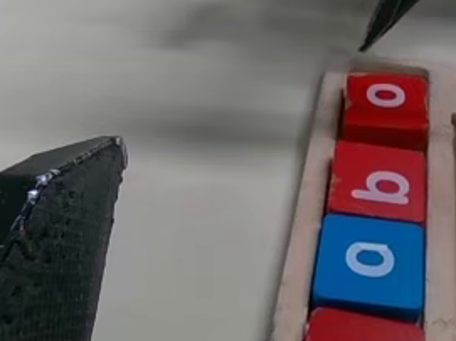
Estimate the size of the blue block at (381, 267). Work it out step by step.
Real span ~ 3.2 cm
Opposite edges: (316, 258), (423, 274)
Span in the image = sqrt((423 - 316)**2 + (274 - 258)**2) = 108 px
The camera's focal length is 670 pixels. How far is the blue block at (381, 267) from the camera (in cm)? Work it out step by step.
Distance from the camera = focal length * real span / span in the image = 670 * 3.2 / 108 = 19.9 cm
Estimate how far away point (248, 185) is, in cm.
23.2
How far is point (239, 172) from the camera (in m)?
0.237
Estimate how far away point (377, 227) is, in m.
0.207
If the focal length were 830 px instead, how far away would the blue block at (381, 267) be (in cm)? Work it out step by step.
Distance from the camera = focal length * real span / span in the image = 830 * 3.2 / 108 = 24.6 cm
